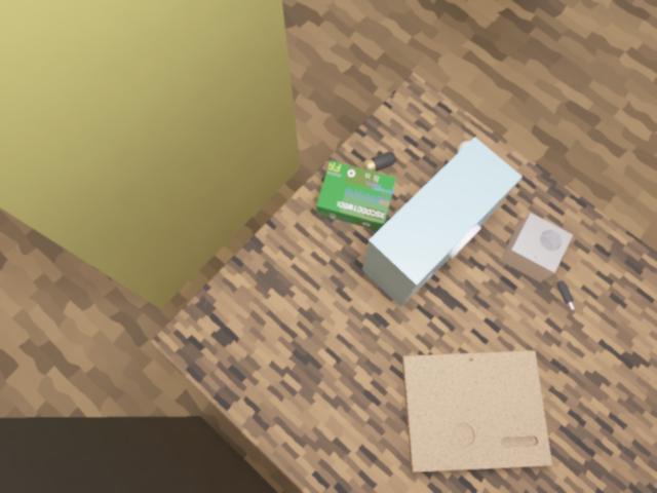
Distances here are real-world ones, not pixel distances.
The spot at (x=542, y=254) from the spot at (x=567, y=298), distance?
3.2 inches

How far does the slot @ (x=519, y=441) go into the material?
0.4 inches

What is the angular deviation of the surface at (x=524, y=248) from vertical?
89 degrees

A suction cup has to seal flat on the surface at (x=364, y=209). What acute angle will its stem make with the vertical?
0 degrees

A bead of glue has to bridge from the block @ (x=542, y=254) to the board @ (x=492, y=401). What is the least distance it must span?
4.0 inches

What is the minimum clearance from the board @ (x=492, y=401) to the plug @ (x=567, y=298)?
3.3 inches

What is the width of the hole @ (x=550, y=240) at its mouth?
1.2 inches

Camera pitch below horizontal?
73 degrees

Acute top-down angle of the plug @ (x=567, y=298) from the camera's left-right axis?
71 degrees

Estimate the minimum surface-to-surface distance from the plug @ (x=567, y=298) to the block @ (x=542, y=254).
0.8 inches

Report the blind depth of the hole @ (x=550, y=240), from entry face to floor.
1.2 inches

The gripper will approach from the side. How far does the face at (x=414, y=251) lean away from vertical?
90 degrees

